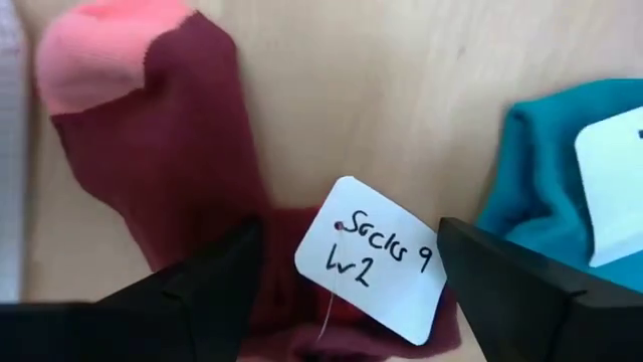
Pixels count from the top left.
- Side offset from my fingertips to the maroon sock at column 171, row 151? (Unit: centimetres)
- 5.8 centimetres to the left
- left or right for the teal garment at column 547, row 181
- right
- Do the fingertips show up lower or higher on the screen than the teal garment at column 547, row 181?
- lower
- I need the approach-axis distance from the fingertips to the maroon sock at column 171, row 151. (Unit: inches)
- 0.2 inches
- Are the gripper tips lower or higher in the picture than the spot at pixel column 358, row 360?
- higher
